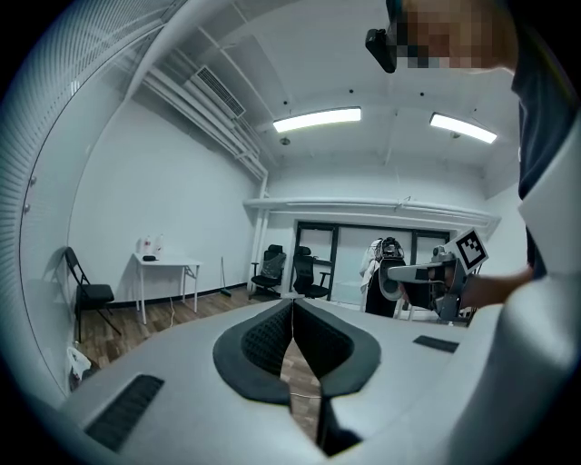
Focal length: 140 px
(1) How far off is the spot at column 260, row 262 from whoever took this picture?
[a] 3.17 metres [b] 0.33 metres [c] 1.49 metres [d] 0.70 metres
Solution: a
(2) Give me the depth of the spot at column 317, row 202.
[a] 18.78 metres [b] 9.61 metres [c] 4.92 metres [d] 2.51 metres
Solution: d
(3) What's the camera depth reading for the spot at column 211, row 227?
[a] 2.40 metres [b] 6.92 metres [c] 4.08 metres [d] 1.42 metres
Solution: a
(4) Given the spot at column 211, row 219 and the spot at column 287, row 225, return the one closer to the camera.
[a] the spot at column 211, row 219 [b] the spot at column 287, row 225
Solution: a
(5) Find the distance between the spot at column 400, row 181 and the camera.
[a] 1.37 metres [b] 2.42 metres [c] 0.77 metres
Solution: b
